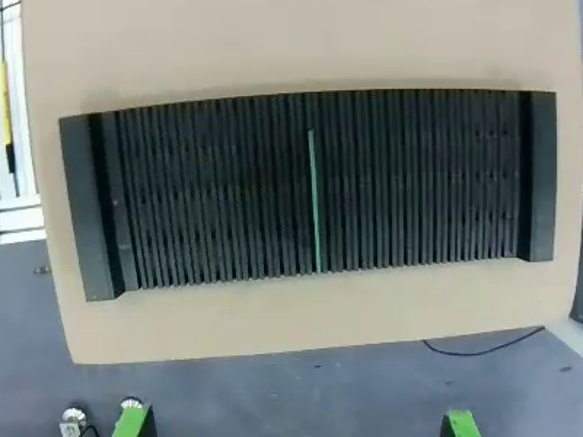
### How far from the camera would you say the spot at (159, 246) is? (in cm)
That's 49.4cm.

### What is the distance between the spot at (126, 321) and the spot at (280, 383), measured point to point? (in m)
approx 1.115m

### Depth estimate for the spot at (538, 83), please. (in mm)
Around 519mm.

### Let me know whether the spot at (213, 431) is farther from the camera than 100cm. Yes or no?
yes

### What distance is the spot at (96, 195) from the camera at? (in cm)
It's about 45.9cm away.

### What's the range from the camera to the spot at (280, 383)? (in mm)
Its depth is about 1558mm.

